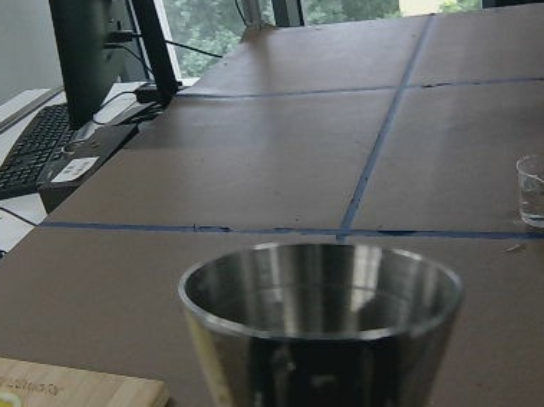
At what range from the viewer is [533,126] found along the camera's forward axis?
83.0 cm

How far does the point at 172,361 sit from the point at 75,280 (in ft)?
0.642

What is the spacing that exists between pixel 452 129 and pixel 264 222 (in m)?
0.292

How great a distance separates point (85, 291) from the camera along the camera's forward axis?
697 millimetres

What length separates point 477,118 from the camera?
34.60 inches

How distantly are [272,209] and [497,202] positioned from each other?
0.245 m

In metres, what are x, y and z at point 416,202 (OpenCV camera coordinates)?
(0.157, -0.001, 0.729)

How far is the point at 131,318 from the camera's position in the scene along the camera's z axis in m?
0.643

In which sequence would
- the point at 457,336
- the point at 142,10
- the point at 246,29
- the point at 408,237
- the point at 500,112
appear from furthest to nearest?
the point at 246,29, the point at 142,10, the point at 500,112, the point at 408,237, the point at 457,336

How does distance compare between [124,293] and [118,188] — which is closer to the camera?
[124,293]

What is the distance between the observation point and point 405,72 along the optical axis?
3.535ft

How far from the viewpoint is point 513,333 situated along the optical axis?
0.533 metres

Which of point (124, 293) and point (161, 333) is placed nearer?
point (161, 333)

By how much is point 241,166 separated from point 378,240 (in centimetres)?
26.5

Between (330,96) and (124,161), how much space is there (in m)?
0.335

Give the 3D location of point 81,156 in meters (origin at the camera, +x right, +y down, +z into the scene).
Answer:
(-0.320, -0.078, 1.112)

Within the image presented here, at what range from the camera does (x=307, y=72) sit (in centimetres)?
117.1

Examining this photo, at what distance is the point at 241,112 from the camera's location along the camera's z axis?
41.87 inches

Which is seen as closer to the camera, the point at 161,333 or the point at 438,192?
the point at 161,333

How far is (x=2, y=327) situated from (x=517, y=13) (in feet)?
3.418

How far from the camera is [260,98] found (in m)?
1.101

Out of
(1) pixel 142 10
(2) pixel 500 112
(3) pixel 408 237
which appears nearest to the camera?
(3) pixel 408 237

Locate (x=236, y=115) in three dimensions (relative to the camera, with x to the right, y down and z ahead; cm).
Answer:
(-5.7, -14.1, 105.5)
